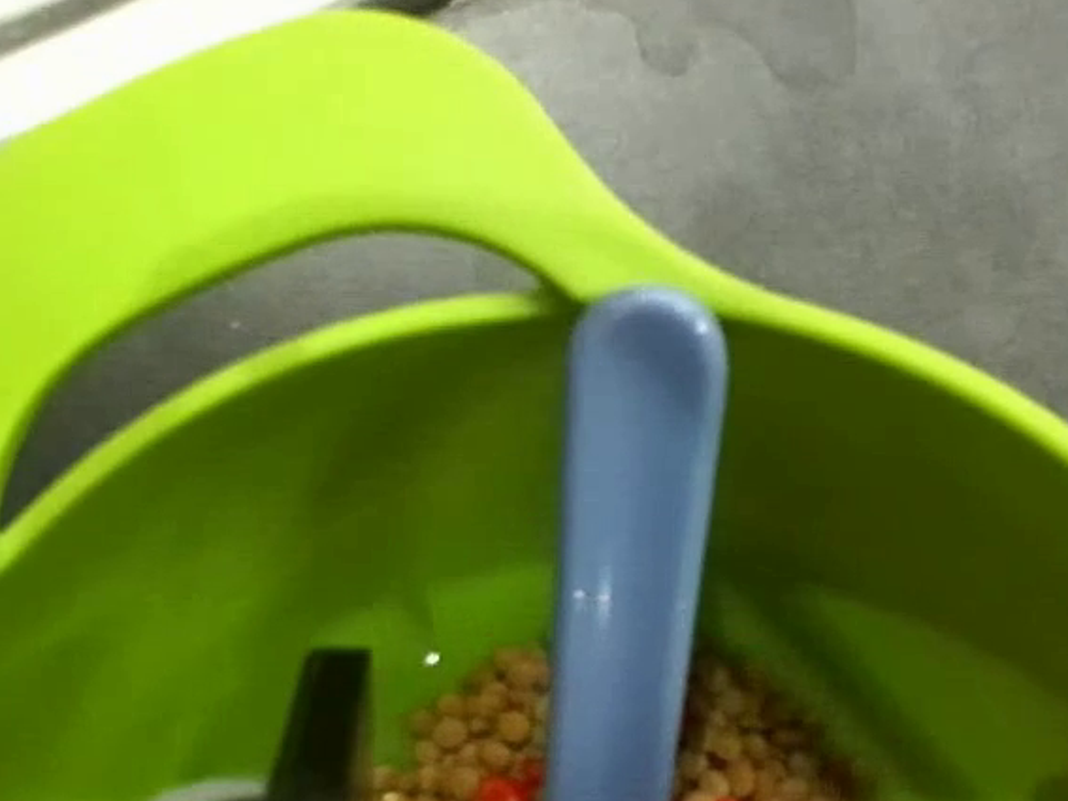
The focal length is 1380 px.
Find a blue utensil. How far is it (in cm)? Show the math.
Location: (635, 619)
Edge pixels: (552, 635), (691, 646)
Span in pixels = sqrt((691 - 552)**2 + (646 - 635)**2) = 139 px
Physical span ~ 1.7 cm
Distance = focal length * physical span / span in pixels = 1380 * 1.7 / 139 = 16.9 cm
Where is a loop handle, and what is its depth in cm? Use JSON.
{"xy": [211, 166], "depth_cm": 16.1}
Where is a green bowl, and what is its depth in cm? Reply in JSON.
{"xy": [193, 564], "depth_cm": 19.1}
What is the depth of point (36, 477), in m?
0.247
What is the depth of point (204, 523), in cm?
18.5
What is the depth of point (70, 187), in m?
0.164
